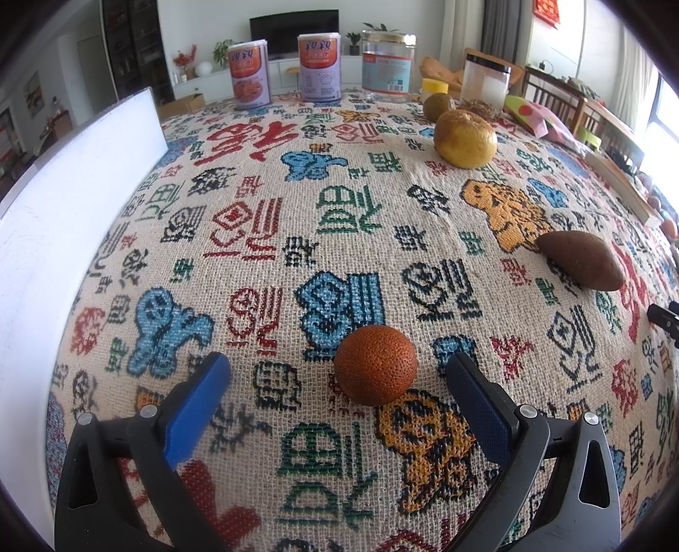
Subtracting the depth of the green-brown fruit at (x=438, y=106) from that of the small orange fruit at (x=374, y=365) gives -18.5 cm.
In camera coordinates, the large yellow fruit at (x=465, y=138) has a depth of 18.5 cm.
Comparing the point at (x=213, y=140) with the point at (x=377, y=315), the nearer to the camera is the point at (x=377, y=315).
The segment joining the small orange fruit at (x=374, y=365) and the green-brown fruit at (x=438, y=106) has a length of 34.2 cm.
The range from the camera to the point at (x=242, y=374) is 11.0 cm.
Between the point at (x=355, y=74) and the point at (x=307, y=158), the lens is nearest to the point at (x=307, y=158).
